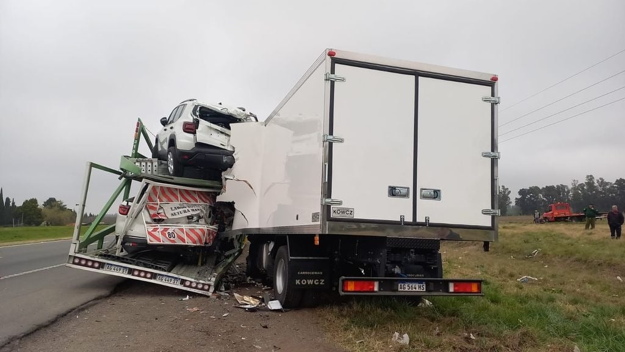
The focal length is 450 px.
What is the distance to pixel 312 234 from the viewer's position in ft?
19.5

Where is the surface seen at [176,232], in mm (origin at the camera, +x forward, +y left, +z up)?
(8719, 2632, -1089)

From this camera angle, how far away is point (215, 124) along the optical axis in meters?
10.6

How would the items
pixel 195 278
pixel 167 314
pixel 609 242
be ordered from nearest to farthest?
pixel 167 314
pixel 195 278
pixel 609 242

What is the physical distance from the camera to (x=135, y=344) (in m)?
5.12

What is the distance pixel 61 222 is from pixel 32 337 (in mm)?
71644

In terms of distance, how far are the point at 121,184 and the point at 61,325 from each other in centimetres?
397

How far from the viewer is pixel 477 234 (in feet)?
19.9

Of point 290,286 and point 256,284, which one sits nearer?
point 290,286

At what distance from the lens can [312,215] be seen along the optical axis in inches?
232

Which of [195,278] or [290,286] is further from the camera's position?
[195,278]

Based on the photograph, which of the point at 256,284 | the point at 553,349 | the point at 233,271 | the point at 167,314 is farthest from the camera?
the point at 233,271

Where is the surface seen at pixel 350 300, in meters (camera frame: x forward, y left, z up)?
(7.92, -0.67, -2.18)

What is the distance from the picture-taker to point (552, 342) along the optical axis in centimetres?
545

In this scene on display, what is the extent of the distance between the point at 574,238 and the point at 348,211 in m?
16.7

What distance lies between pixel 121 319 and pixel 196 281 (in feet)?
5.85

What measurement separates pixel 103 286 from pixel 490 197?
7627 millimetres

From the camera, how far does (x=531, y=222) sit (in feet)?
149

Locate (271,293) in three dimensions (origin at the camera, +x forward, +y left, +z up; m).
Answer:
(9.12, 0.83, -2.36)

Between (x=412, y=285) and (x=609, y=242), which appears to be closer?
(x=412, y=285)

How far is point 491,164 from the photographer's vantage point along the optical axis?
622 cm

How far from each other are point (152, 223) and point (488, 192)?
6092 mm

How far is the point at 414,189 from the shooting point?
5852 mm
